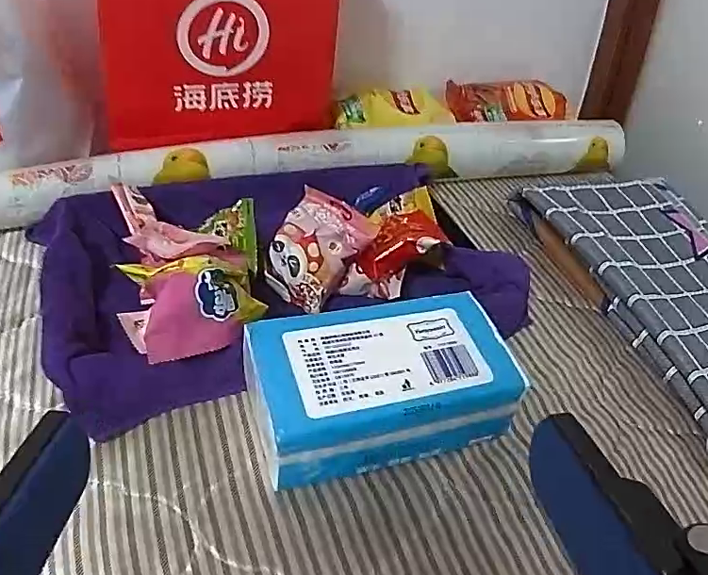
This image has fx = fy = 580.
How far away from the viewer does the printed paper roll at (x=245, y=169) sit in centimeters? Don't guess: give "absent" if it isn't shown.
51.6 cm
is there a red paper bag here
Return a boolean.
true
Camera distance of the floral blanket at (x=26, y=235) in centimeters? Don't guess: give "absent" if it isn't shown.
absent
What distance separates point (x=304, y=564) from the folded grey checked cloth at (x=679, y=302) in centimeters? Don't guess: give "absent" if it isn't shown.
39.2 cm
